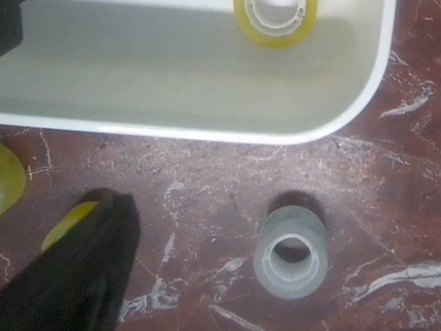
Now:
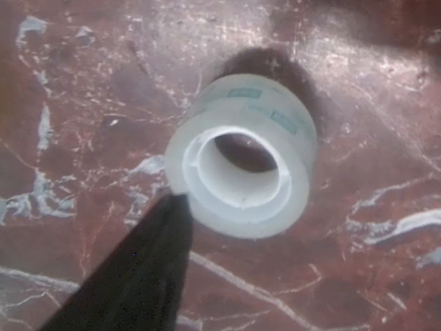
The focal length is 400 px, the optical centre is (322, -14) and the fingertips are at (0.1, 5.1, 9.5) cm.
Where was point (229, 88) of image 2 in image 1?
[284, 214]
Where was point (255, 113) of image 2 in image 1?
[300, 226]
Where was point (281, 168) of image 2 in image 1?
[313, 255]
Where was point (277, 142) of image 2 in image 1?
[312, 240]
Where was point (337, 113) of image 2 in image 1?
[337, 223]
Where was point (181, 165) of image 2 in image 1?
[261, 259]
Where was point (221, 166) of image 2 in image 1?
[278, 259]
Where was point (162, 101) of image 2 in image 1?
[243, 224]
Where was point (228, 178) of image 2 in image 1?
[283, 266]
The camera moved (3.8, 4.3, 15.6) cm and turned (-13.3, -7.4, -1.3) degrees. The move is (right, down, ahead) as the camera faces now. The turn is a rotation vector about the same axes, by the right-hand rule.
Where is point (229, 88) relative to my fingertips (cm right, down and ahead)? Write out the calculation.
Match in image 1: (284, 214)
Lens distortion: small
Corrected for the turn = (284, 214) rotated by (13.3, 7.4, 1.3) degrees = (333, 103)
Shift in x = 333 − 229 = 104 px
Pixels from centre = 333 − 322 = 11 px
Depth = (focal length × move right − pixels from centre × move ahead) / shift = (400 × 3.8 − 11 × 15.6) / 104 = (1520 − 171.6) / 104 = 1348.4 / 104 = 13.0 cm
Right of the camera ≈ -3.0 cm
Down from the camera ≈ 3.1 cm
From the fingertips = (right, down, depth) − fingertips = (-3.0, 3.1, 13.0) − (0.1, 5.1, 9.5) = (-3.1, -2.0, 3.5) cm
Would the fingertips close on that exact spot? no
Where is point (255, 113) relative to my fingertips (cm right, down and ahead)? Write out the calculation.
Match in image 1: (300, 226)
Lens distortion: small
Corrected for the turn = (300, 226) rotated by (13.3, 7.4, 1.3) degrees = (348, 113)
Shift in x = 348 − 255 = 93 px
Pixels from centre = 348 − 322 = 26 px
Depth = (focal length × move right − pixels from centre × move ahead) / shift = (400 × 3.8 − 26 × 15.6) / 93 = (1520 − 405.6) / 93 = 1114.4 / 93 = 12.0 cm
Right of the camera ≈ -2.0 cm
Down from the camera ≈ 3.5 cm
From the fingertips = (right, down, depth) − fingertips = (-2.0, 3.5, 12.0) − (0.1, 5.1, 9.5) = (-2.1, -1.6, 2.5) cm
Would the fingertips close on that exact spot? no
